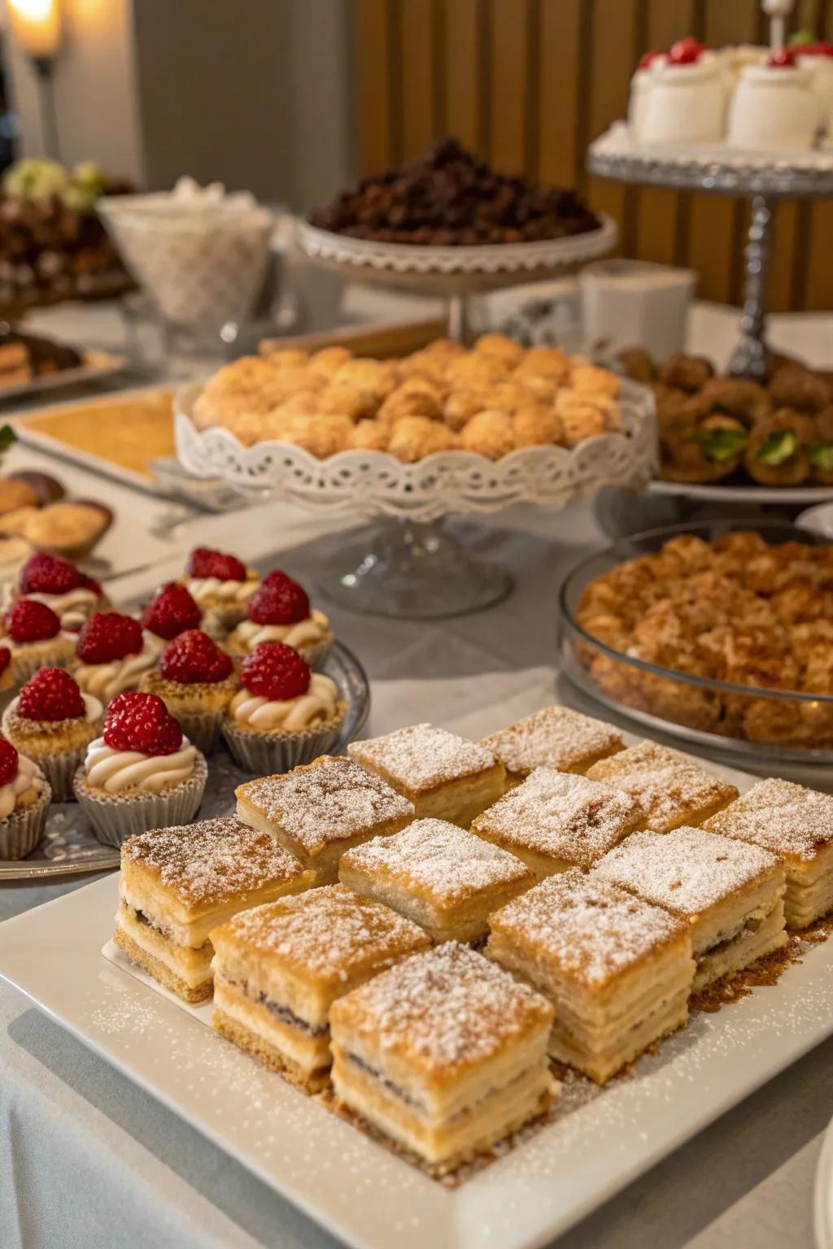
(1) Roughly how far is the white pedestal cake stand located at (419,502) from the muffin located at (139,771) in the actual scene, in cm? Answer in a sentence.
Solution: Going straight from the white pedestal cake stand located at (419,502) to the muffin located at (139,771) covers 26.7 cm.
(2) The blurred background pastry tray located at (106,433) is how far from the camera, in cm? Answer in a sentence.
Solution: The camera sees the blurred background pastry tray located at (106,433) at a depth of 155.4 cm.
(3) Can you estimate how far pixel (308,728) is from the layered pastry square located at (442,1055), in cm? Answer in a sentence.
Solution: Taking depth into account, the layered pastry square located at (442,1055) and pixel (308,728) are 30.2 cm apart.
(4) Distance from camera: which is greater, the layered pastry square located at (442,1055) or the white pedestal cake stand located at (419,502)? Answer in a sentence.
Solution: Depth comparison of the layered pastry square located at (442,1055) and the white pedestal cake stand located at (419,502): the farther is the white pedestal cake stand.
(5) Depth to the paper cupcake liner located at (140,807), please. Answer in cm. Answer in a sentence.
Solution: From where the picture was taken, the paper cupcake liner located at (140,807) is about 97.7 cm away.
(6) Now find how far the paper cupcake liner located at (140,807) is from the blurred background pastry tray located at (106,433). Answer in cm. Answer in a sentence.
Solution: The segment joining the blurred background pastry tray located at (106,433) and the paper cupcake liner located at (140,807) has a length of 63.2 cm.
